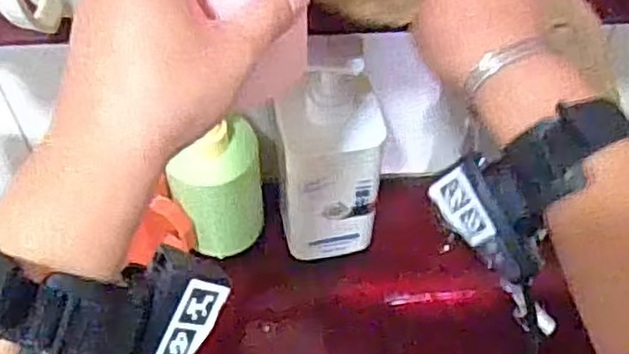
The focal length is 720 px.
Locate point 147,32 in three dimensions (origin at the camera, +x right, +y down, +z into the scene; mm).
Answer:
(-60, -52, 259)

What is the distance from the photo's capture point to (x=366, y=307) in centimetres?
69.7

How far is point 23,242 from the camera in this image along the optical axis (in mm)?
235

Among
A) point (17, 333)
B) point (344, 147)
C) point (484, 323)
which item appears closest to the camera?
point (17, 333)

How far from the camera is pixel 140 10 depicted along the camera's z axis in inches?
10.24

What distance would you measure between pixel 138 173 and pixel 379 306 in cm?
47.7

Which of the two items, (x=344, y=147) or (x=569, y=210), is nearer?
(x=569, y=210)

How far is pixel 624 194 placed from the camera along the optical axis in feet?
1.02

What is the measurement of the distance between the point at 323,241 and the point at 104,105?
418 mm

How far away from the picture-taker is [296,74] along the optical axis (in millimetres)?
363

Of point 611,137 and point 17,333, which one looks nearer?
point 17,333

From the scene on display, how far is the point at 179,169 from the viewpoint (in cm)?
57.4

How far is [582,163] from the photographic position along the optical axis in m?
0.31

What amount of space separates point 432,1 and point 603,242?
15.0 centimetres

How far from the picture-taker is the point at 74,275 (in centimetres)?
24.0

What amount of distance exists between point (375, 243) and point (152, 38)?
0.47 metres

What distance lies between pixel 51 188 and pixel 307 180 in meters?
0.33

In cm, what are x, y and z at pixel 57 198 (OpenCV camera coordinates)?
(-8.7, 0.7, 24.4)

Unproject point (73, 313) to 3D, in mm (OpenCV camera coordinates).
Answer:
(-81, 46, 243)

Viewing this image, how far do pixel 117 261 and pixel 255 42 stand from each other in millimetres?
99

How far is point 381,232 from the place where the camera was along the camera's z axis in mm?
695

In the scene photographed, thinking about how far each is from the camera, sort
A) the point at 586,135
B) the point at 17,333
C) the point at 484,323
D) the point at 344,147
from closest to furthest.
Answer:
1. the point at 17,333
2. the point at 586,135
3. the point at 344,147
4. the point at 484,323
